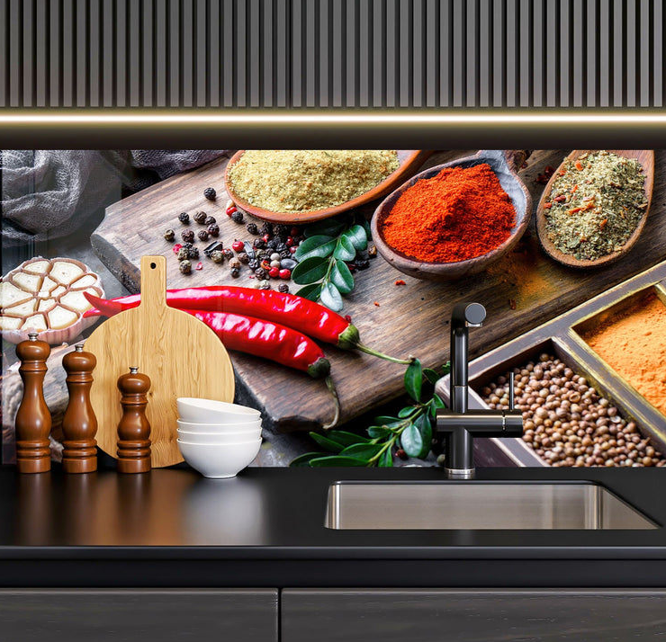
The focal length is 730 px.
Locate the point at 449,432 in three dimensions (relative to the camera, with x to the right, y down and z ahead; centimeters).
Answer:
(26, 25, 160)

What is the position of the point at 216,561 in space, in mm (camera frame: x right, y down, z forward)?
(-169, 349, 1065)

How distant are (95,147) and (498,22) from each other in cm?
95

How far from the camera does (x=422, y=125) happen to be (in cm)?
145

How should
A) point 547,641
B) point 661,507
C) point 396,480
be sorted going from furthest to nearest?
point 396,480, point 661,507, point 547,641

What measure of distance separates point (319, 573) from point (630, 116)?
3.28 ft

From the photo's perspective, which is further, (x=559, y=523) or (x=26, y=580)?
(x=559, y=523)

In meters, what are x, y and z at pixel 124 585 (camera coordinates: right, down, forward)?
(-0.30, 0.39, 1.08)

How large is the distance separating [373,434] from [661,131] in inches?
36.1

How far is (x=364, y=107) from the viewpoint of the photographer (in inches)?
51.8

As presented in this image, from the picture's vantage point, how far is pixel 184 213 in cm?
174

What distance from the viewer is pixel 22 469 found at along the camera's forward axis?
1618 millimetres

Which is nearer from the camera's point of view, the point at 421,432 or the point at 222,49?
the point at 222,49

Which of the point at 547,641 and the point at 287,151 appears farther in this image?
the point at 287,151

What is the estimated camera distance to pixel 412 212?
5.53ft

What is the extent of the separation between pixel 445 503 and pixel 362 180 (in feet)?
2.51

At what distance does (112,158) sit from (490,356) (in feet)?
3.33

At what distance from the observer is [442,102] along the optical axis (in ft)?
4.29

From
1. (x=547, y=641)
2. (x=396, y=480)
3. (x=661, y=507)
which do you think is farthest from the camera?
(x=396, y=480)

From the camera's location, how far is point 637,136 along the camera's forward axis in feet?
5.04

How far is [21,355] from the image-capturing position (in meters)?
1.62

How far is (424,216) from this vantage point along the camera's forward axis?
1.67 metres

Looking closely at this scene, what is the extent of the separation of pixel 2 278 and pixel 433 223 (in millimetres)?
1030
